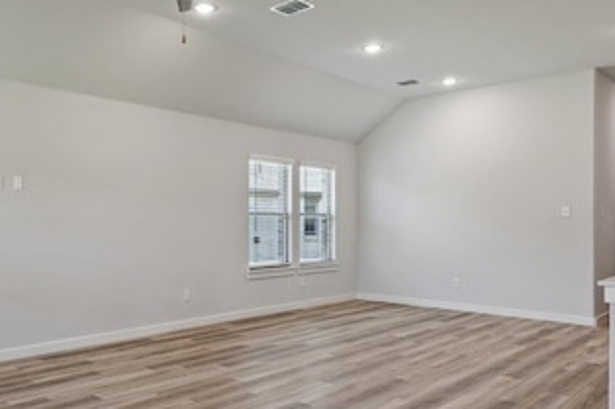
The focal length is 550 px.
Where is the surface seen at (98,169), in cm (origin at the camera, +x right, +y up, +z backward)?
(-212, 36, -525)

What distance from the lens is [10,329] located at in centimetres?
445

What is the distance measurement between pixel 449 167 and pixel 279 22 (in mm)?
3910

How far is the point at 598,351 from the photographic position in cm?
574

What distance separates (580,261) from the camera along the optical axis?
7121mm

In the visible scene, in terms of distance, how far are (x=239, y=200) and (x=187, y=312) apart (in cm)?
160

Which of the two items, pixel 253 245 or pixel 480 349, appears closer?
pixel 480 349

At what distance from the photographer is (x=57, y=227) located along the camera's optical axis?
191 inches

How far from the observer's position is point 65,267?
4.90 m

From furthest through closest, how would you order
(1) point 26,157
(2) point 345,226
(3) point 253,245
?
(2) point 345,226, (3) point 253,245, (1) point 26,157

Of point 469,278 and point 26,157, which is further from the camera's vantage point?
point 469,278

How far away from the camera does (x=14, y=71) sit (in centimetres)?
447

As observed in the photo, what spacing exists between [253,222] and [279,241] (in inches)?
24.2

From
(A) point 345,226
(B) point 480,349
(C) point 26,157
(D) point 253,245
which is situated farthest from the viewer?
(A) point 345,226

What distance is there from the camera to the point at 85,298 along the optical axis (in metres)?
5.06

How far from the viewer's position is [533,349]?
5719 mm

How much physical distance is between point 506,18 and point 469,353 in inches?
119

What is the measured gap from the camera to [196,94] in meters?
6.04

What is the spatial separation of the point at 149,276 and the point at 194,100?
204 cm

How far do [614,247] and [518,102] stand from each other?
2.22m

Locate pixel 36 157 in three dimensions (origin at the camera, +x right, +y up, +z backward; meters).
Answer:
(-2.51, 0.44, -4.71)

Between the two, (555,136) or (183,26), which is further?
(555,136)

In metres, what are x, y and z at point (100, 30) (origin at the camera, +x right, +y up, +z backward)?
(-1.81, 1.51, -4.57)
